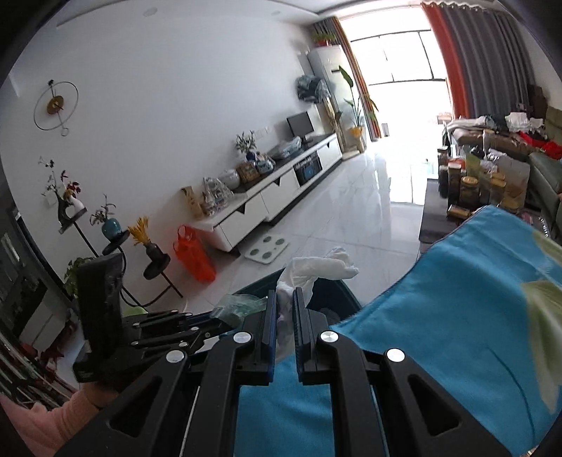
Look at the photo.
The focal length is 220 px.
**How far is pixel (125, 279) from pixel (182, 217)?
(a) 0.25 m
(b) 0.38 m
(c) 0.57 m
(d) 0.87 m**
c

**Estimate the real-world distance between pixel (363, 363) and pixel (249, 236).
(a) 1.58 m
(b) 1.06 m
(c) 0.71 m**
a

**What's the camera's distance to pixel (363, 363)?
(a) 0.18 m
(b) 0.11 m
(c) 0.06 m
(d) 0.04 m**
c

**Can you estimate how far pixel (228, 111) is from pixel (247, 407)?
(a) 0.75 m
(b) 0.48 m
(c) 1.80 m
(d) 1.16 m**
c

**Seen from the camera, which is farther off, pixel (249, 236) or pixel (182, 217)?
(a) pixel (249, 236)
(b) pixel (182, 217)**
a

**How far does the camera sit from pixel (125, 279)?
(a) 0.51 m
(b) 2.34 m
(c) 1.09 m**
c

